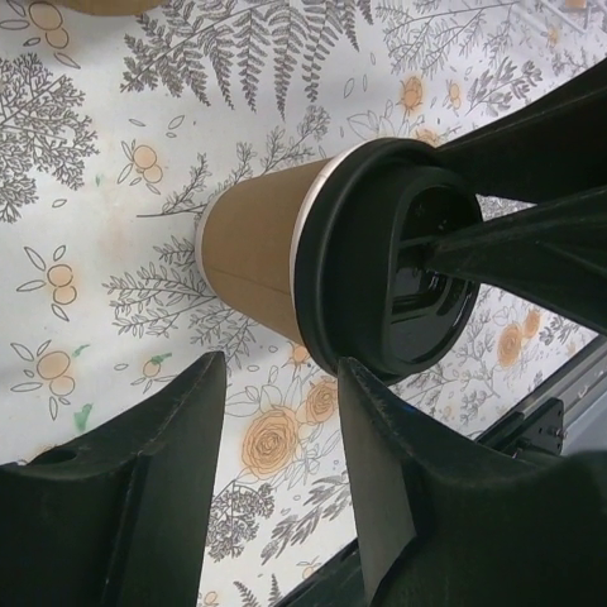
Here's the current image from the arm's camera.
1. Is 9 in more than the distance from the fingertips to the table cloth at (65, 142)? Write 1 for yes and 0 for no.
1
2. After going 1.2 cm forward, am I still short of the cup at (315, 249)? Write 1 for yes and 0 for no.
1
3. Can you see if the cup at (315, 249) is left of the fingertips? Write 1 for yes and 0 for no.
0
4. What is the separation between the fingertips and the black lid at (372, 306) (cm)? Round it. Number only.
3
